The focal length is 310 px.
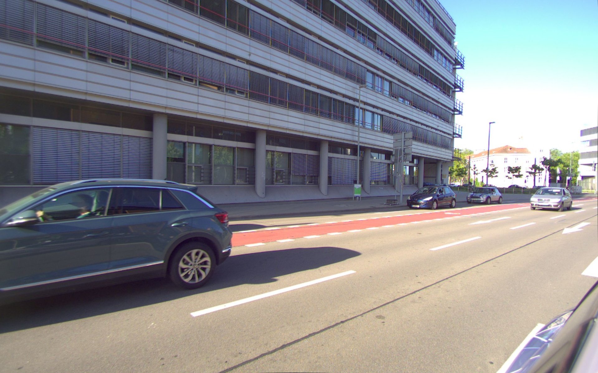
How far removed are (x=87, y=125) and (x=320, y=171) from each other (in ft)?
47.7

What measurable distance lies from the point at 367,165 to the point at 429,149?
1242 centimetres

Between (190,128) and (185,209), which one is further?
(190,128)

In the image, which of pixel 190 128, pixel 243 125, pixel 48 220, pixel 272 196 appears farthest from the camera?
pixel 272 196

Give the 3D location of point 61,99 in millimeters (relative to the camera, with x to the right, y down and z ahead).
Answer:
(-9168, -3159, 12142)

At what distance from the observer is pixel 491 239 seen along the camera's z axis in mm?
8561

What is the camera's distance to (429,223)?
1234cm

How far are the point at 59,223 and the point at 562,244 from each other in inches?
412

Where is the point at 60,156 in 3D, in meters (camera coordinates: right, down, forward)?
(-9.21, -1.01, 12.15)

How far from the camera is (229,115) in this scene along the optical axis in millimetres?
16070

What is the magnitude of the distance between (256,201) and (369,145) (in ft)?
40.9

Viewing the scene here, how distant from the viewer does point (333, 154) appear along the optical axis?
2416cm

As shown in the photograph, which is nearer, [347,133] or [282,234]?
[282,234]

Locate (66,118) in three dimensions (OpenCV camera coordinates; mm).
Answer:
(-9114, -2474, 12356)

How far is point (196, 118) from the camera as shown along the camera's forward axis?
1582cm

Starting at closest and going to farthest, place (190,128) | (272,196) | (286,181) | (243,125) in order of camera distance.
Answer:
(190,128), (243,125), (272,196), (286,181)

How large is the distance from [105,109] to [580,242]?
17129 millimetres

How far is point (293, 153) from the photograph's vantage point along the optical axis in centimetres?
2115

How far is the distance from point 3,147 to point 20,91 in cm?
208

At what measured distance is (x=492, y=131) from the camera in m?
36.5

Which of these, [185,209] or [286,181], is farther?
[286,181]

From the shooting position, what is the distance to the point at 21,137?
1160 cm

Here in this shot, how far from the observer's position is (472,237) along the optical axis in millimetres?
8784
